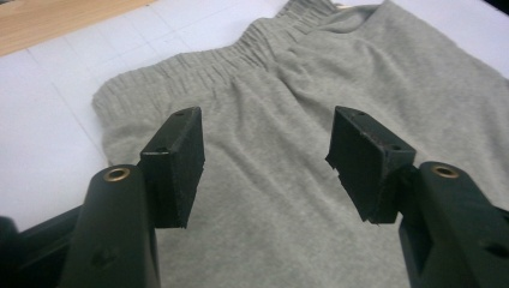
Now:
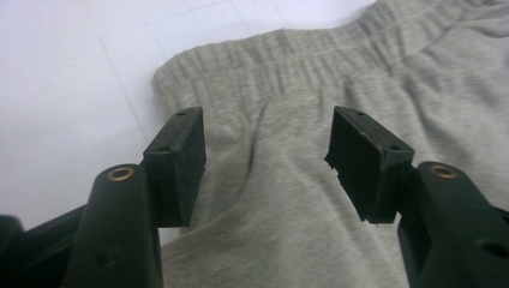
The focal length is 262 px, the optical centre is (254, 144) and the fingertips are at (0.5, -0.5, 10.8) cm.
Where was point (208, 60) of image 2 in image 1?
[128, 81]
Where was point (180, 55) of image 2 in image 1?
[108, 81]
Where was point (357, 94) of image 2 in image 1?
[240, 85]
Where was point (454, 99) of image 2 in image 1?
[316, 77]
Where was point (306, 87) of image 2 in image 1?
[203, 87]
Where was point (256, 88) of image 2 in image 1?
[167, 94]
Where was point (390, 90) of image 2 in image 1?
[264, 78]
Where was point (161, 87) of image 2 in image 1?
[97, 104]
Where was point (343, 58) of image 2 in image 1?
[230, 64]
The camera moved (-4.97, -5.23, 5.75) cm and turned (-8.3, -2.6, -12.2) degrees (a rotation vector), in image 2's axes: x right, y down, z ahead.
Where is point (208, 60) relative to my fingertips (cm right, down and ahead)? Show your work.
Match in image 1: (128, 81)
Lens distortion: small
Without the rotation = (128, 81) rotated by (8.3, 2.6, 12.2) degrees = (157, 16)
Shift in x = 157 - 208 = -51 px
Pixels from centre = 157 - 254 = -97 px
Depth = (focal length × move right - pixels from centre × move ahead) / shift = (262 × (-4.97) - (-97) × 5.75) / (-51) = (-1302.14 - (-557.75)) / (-51) = -744.39 / (-51) = 14.6 cm
Right of the camera = (x - centre x) × depth / focal length = (208 - 254) × 14.6 / 262 = -2.6 cm
Down from the camera = (y - centre y) × depth / focal length = (60 - 144) × 14.6 / 262 = -4.7 cm
From the fingertips = (right, down, depth) - fingertips = (-2.6, -4.7, 14.6) - (0.5, -0.5, 10.8) = (-3.1, -4.2, 3.8) cm
Is that point where the fingertips would close? no
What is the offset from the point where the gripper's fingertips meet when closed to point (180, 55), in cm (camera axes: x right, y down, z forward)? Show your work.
Match in image 1: (108, 81)
Lens distortion: small
Without the rotation = (108, 81) rotated by (8.3, 2.6, 12.2) degrees = (137, 12)
Shift in x = 137 - 180 = -43 px
Pixels from centre = 137 - 254 = -117 px
Depth = (focal length × move right - pixels from centre × move ahead) / shift = (262 × (-4.97) - (-117) × 5.75) / (-43) = (-1302.14 - (-672.75)) / (-43) = -629.39 / (-43) = 14.6 cm
Right of the camera = (x - centre x) × depth / focal length = (180 - 254) × 14.6 / 262 = -4.1 cm
Down from the camera = (y - centre y) × depth / focal length = (55 - 144) × 14.6 / 262 = -5.0 cm
From the fingertips = (right, down, depth) - fingertips = (-4.1, -5.0, 14.6) - (0.5, -0.5, 10.8) = (-4.6, -4.5, 3.8) cm
Is that point where the fingertips would close? no
